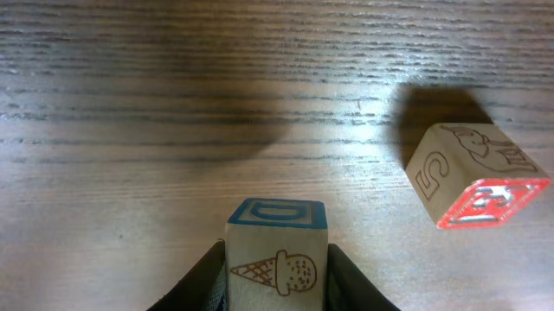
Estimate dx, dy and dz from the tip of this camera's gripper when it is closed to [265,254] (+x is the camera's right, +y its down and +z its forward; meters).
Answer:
(-0.002, -0.007, -0.018)

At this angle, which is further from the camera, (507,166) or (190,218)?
(190,218)

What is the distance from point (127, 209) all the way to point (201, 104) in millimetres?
72

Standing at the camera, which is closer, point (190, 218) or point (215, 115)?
point (215, 115)

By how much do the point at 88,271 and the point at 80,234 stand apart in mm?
45

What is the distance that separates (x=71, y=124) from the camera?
3.82 inches

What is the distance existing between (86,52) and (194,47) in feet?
0.101

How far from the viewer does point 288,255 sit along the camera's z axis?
0.250ft

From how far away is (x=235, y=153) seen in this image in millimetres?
113

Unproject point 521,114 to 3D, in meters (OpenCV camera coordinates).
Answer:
(0.101, -0.016, 0.113)

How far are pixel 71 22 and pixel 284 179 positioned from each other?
0.301 ft

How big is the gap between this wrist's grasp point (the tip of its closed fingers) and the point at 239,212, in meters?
0.022

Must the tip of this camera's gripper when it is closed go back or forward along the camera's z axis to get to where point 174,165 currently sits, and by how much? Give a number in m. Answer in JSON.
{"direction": "forward", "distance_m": 0.020}

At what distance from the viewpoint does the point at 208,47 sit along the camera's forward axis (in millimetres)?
83

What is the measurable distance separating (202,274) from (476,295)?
0.320m

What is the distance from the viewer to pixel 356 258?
192 mm

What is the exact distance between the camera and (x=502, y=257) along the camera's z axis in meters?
0.214

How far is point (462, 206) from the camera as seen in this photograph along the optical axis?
3.81 inches

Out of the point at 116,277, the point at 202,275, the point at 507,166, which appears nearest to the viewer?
the point at 202,275

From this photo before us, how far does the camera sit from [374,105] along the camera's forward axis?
0.104m

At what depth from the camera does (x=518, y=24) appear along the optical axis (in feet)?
0.286

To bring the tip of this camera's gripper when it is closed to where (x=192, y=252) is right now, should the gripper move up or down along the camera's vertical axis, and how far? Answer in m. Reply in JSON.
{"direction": "down", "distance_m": 0.023}

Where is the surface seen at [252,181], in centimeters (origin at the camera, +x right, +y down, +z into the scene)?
(-1.0, 1.2, 12.7)

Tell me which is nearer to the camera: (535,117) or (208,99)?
(208,99)

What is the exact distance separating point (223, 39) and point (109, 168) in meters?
0.072

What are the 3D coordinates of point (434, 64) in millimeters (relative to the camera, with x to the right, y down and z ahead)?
(54, -30, 94)

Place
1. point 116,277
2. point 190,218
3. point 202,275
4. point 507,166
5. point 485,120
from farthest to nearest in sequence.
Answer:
point 116,277 > point 190,218 > point 485,120 > point 507,166 > point 202,275
